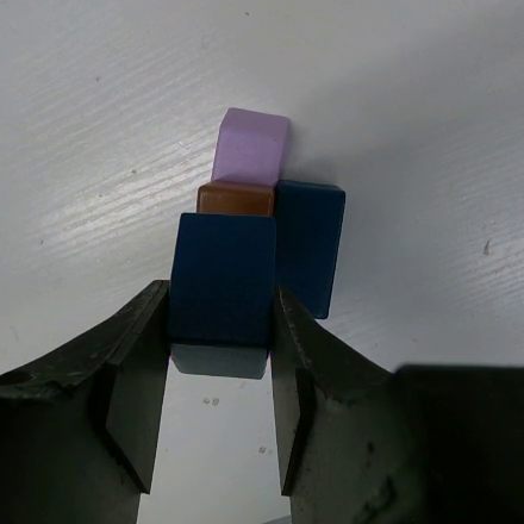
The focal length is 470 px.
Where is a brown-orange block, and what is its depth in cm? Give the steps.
Location: (235, 199)
Opposite edges: (198, 196), (273, 200)
Size in the image = √((273 − 198)² + (200 − 196)²) = 75 px
Physical size ≈ 2.9 cm
Distance = focal length × physical size / size in the image = 470 × 2.9 / 75 = 18.2 cm
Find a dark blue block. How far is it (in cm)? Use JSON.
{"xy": [224, 272], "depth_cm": 13.2}
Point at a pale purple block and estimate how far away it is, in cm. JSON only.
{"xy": [250, 147], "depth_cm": 20.5}
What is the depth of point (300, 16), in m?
0.216
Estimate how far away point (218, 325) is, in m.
0.127
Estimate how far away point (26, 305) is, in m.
0.257
